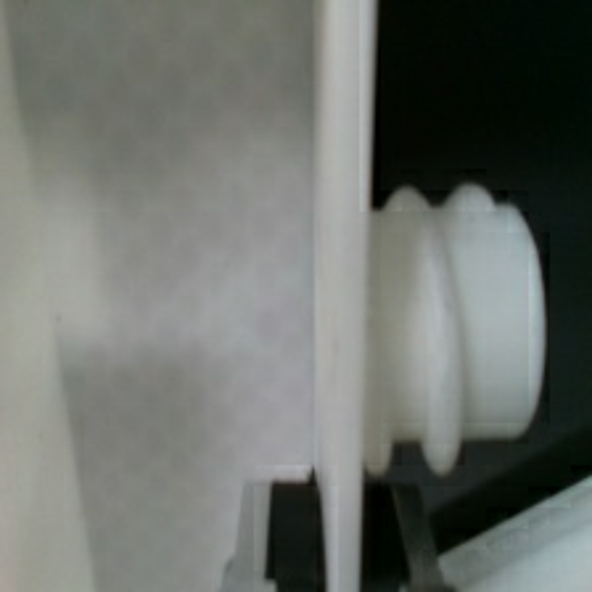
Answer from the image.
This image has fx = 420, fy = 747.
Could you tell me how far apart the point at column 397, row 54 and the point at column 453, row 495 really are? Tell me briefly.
Straight line: 6.4 centimetres.
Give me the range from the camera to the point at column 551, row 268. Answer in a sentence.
The camera is 9.8 centimetres from the point at column 551, row 268.
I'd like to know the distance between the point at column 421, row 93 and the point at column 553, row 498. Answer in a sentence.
That's roughly 6.7 centimetres.
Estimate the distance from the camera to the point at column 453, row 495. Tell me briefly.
Estimated at 10.8 centimetres.
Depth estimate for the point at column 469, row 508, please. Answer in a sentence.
It's about 10.9 centimetres away.
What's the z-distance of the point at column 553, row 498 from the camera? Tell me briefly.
Somewhere near 10.6 centimetres.
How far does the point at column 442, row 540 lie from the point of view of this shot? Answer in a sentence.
The depth is 11.1 centimetres.
